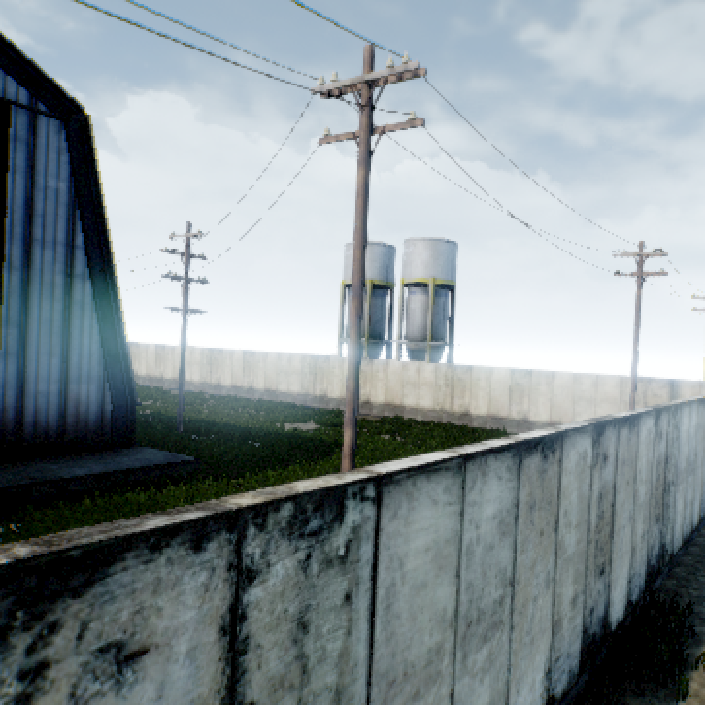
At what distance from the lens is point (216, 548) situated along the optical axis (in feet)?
10.4

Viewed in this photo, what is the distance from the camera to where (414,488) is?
4599 mm

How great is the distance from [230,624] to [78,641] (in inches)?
32.5

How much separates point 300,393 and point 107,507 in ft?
93.4

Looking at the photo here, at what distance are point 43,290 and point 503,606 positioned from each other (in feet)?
60.7

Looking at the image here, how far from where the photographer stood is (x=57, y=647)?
8.44 ft

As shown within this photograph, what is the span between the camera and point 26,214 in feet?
64.7

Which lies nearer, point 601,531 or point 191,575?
point 191,575

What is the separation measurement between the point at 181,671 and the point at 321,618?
1.02m

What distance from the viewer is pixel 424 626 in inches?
189

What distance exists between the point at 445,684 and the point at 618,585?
5551mm

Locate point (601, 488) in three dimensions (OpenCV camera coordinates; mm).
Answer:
(3497, 1910, 8405)

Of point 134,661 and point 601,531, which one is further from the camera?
point 601,531

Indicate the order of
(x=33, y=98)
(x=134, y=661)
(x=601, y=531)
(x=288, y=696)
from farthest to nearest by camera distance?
(x=33, y=98)
(x=601, y=531)
(x=288, y=696)
(x=134, y=661)

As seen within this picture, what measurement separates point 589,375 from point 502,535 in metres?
28.1

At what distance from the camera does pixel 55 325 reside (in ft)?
67.3

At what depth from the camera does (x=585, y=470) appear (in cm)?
782

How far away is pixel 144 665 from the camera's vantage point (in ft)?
9.47

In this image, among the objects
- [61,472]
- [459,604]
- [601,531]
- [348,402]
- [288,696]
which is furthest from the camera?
[61,472]

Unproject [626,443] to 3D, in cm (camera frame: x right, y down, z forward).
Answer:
(431, 144, 937)

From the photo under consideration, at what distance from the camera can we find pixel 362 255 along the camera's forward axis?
36.3 ft

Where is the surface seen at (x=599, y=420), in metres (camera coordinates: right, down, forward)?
(3.44, 0.95, 8.34)

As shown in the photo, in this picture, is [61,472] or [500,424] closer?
[61,472]
